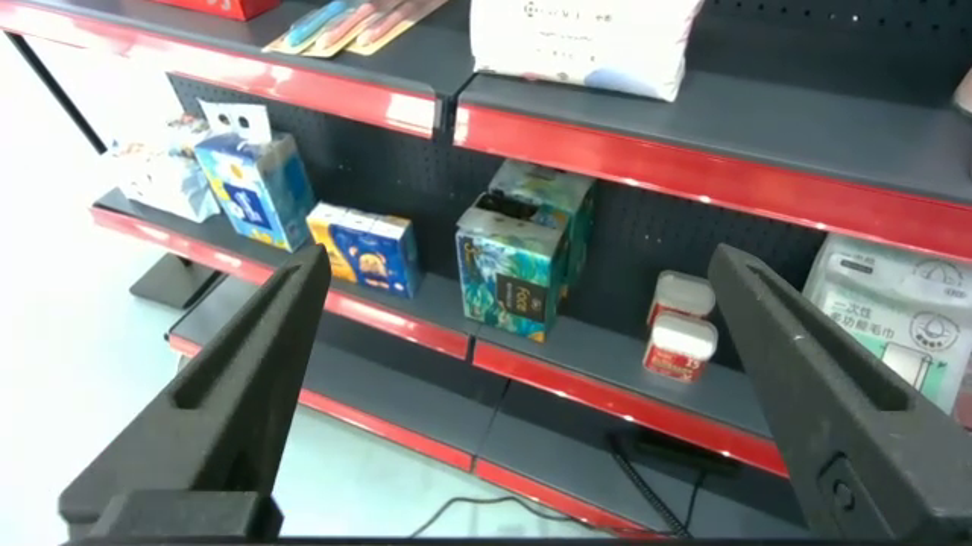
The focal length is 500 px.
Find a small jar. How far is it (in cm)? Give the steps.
Pixel: (684, 342)
Edges: (650, 338), (710, 356)
Span in pixels = √((710 − 650)² + (356 − 338)²) = 63 px
Physical span ≈ 7.7 cm
Depth = focal length × physical span ÷ span in pixels = 500 × 7.7 ÷ 63 = 61.1 cm
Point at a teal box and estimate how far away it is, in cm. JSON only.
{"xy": [254, 172], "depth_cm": 73.1}
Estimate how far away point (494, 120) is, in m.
0.45
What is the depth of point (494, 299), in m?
0.70
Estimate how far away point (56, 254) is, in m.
1.46
